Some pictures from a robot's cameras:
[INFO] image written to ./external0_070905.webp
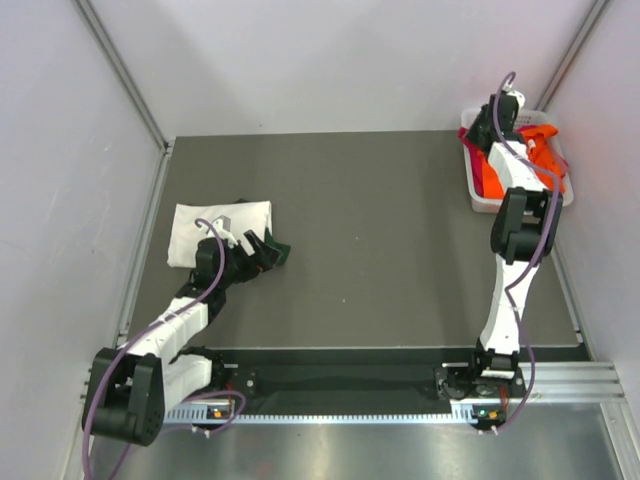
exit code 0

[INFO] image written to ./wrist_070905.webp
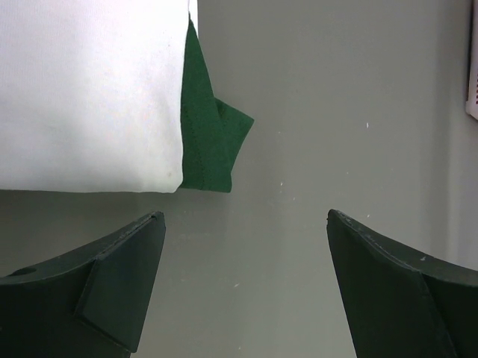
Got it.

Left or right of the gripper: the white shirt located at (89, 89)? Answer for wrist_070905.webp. Left, as far as I can tell.
